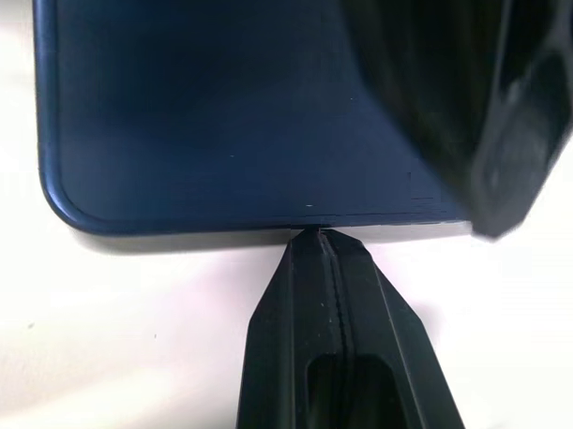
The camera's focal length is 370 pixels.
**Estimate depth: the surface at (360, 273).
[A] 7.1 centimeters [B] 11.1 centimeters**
A

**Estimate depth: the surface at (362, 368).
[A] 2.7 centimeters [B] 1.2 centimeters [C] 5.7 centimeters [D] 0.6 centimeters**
C

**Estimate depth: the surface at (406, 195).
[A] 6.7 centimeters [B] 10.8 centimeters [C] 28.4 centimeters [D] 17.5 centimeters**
B

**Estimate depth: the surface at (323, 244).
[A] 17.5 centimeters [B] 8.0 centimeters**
B

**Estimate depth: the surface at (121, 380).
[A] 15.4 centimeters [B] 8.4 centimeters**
B

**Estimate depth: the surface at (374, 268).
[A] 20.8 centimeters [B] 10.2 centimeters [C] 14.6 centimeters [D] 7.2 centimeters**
D

